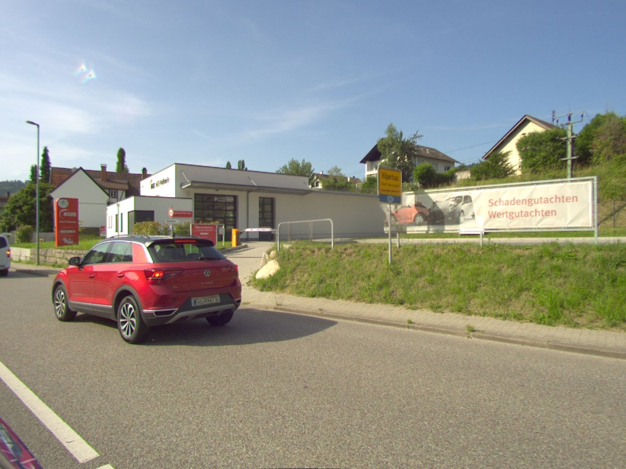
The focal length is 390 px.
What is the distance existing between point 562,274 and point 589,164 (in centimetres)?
4836

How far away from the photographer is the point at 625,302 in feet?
19.9

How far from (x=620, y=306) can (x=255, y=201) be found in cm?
3118

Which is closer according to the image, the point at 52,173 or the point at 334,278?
the point at 334,278

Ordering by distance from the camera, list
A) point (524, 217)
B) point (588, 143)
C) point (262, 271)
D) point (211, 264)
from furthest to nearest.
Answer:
point (588, 143) → point (524, 217) → point (262, 271) → point (211, 264)

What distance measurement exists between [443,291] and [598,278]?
8.24 feet

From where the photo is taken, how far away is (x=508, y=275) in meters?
7.42

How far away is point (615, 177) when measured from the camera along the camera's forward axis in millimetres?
36102

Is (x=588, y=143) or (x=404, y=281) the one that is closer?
(x=404, y=281)

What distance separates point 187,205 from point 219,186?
3.06 metres

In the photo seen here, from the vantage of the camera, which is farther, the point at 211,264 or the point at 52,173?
the point at 52,173

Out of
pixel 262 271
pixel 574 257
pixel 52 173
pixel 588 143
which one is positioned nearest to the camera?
pixel 262 271

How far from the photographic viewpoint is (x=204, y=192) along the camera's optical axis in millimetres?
32589

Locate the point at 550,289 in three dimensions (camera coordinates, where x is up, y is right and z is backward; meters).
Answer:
(-0.92, 4.09, -6.80)

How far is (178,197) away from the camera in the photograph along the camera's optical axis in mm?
31344

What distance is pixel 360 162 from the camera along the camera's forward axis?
7453 cm

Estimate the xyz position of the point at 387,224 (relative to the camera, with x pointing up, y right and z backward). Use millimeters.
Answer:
(248, 1897, -9918)

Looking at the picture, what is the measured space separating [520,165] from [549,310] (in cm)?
4641

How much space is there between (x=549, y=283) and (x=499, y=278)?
0.81m

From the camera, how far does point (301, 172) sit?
76414mm

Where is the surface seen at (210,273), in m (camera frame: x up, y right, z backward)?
(-0.50, -1.34, -5.09)

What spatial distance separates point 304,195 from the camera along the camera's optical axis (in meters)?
37.7

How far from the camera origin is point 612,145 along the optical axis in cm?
3999
